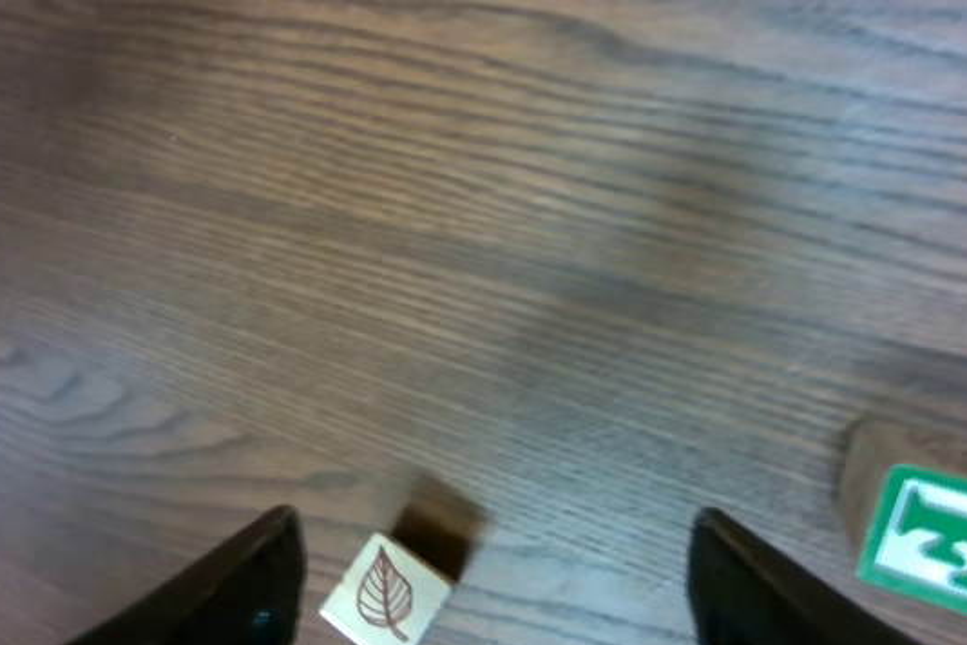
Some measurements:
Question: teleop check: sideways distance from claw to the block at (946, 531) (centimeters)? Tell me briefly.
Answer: Best guess: 9.6 centimetres to the right.

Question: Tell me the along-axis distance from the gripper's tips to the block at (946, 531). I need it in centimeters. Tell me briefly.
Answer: Looks like 2.2 centimetres.

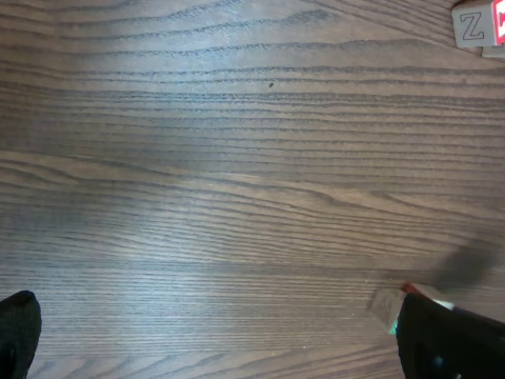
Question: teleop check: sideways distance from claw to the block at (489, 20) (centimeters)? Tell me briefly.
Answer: Best guess: 18.7 centimetres to the right.

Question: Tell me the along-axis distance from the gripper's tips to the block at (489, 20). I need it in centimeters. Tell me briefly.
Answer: Looks like 18.5 centimetres.

